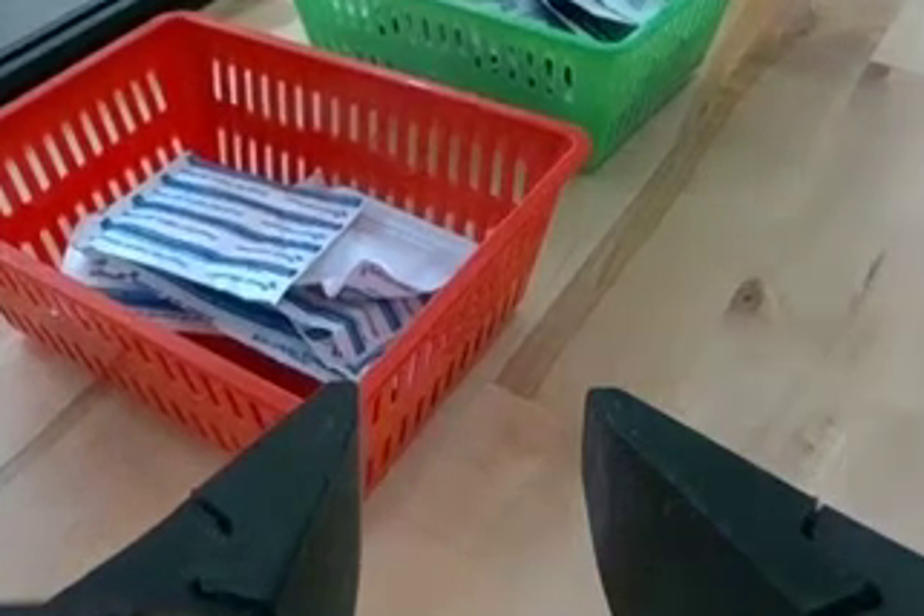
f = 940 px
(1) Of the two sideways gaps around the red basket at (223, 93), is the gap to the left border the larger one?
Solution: No
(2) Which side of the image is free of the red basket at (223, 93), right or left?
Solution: Right
